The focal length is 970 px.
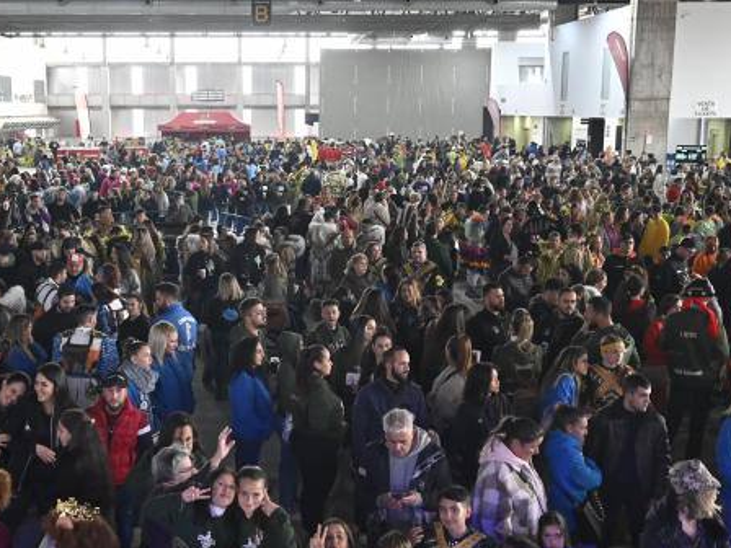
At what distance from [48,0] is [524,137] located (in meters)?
22.7

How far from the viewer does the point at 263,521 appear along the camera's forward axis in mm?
4170

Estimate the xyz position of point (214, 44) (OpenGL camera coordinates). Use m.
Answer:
(-9.21, 13.99, -58.66)

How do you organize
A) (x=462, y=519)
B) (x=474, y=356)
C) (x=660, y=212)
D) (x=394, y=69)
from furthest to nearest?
1. (x=394, y=69)
2. (x=660, y=212)
3. (x=474, y=356)
4. (x=462, y=519)

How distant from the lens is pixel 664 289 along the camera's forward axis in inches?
382

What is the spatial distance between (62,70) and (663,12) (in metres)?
41.0

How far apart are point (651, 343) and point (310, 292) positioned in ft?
15.1

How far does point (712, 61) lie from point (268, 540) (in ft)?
87.9

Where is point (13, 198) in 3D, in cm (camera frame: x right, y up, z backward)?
(-607, 131, -1631)

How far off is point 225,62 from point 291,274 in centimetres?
4965

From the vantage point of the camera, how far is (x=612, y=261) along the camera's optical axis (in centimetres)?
1012

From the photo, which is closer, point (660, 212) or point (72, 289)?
point (72, 289)

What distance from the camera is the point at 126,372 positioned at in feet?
19.8

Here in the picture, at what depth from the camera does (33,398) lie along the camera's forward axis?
5412mm

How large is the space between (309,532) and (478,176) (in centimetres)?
1376

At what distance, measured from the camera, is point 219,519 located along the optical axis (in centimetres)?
424

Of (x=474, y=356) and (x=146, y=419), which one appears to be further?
(x=474, y=356)

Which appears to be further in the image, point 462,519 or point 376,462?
point 376,462

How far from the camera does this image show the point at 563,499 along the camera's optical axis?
17.1ft

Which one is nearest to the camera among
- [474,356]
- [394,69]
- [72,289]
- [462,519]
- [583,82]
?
[462,519]

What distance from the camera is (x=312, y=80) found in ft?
195

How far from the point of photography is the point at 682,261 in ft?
31.8

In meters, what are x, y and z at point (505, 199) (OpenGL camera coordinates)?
(2.22, 1.19, -15.92)
